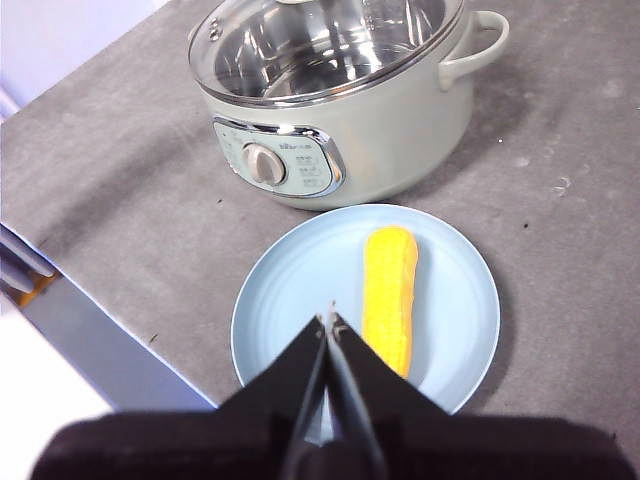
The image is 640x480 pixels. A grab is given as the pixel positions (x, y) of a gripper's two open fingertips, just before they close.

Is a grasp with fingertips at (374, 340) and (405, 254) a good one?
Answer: No

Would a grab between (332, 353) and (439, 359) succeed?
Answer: No

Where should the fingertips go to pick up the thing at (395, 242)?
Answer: [[354, 299], [429, 300]]

